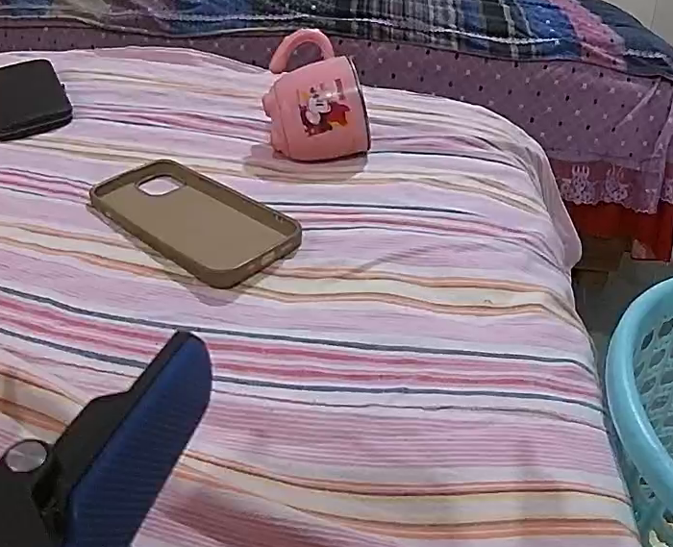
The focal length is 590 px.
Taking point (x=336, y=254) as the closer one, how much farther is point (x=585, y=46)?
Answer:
54.9 centimeters
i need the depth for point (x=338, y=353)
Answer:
28.7 centimeters
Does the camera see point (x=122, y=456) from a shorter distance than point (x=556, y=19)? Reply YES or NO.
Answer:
YES
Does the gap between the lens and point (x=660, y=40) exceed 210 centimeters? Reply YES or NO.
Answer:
NO
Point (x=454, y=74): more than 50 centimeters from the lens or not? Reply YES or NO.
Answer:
YES
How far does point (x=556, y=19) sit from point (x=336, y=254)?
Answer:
88.3 centimeters
